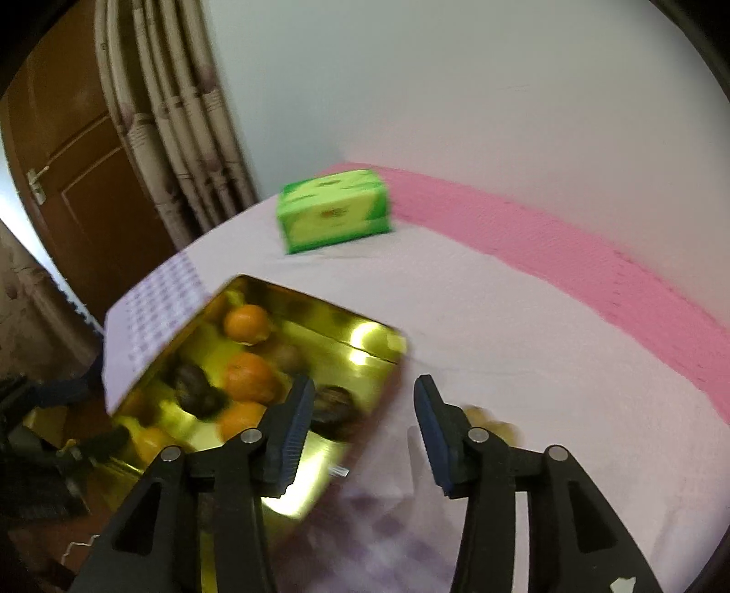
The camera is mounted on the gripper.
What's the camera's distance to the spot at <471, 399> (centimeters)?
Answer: 18.0
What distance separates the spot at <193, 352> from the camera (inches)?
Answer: 8.6
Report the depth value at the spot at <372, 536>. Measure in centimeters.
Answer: 12.8
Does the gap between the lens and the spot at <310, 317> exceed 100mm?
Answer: yes
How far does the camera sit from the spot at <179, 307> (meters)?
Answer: 0.304
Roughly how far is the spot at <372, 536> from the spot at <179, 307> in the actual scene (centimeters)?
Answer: 33.0
